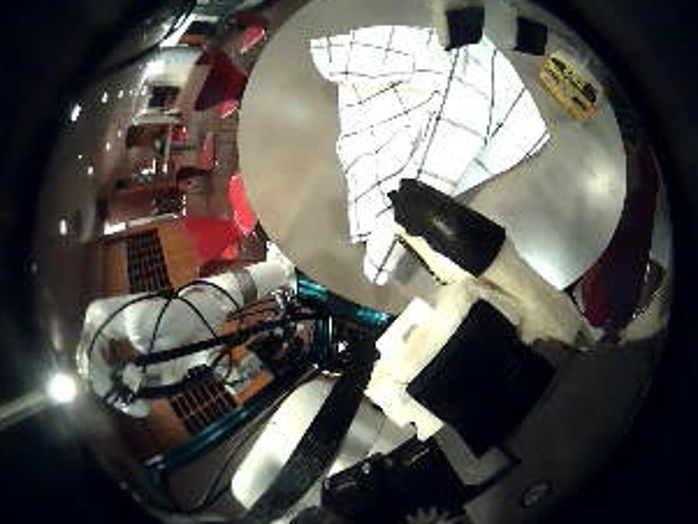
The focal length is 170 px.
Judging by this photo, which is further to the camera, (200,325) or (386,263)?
(200,325)

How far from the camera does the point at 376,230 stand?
199mm

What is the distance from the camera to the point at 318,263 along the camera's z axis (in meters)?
0.362

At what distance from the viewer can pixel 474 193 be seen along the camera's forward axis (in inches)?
7.54

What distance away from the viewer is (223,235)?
1030 mm

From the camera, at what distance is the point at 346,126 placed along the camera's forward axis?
232 millimetres

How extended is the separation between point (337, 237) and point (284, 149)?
0.241m

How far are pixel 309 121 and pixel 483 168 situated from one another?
317 mm

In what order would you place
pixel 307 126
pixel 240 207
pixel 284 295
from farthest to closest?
pixel 240 207 → pixel 284 295 → pixel 307 126

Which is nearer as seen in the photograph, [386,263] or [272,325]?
[386,263]

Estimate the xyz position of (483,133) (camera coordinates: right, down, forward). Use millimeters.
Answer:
(127, -123, 115)

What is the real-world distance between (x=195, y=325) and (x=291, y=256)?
0.819 ft

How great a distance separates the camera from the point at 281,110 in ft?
1.035

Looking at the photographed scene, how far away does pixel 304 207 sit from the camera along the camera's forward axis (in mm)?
346

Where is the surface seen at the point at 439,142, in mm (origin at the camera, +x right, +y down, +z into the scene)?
(82, -110, 131)

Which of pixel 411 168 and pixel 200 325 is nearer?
pixel 411 168

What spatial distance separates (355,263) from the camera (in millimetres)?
314

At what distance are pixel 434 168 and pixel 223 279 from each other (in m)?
0.466

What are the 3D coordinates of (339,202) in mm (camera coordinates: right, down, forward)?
(-16, -103, 301)

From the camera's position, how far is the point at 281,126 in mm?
328

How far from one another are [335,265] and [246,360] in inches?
16.49

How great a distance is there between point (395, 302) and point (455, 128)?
10.26 inches

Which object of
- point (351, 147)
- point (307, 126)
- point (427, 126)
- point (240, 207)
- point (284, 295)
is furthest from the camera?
point (240, 207)
